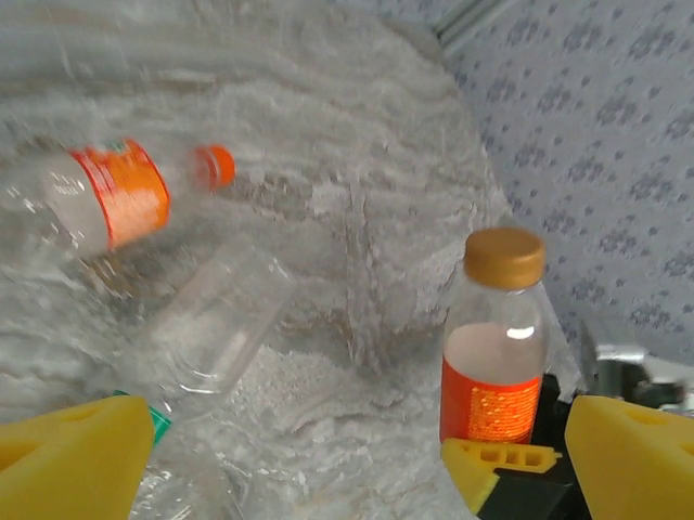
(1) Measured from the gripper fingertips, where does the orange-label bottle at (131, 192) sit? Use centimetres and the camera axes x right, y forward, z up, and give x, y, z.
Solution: (-12.5, 14.3, 7.3)
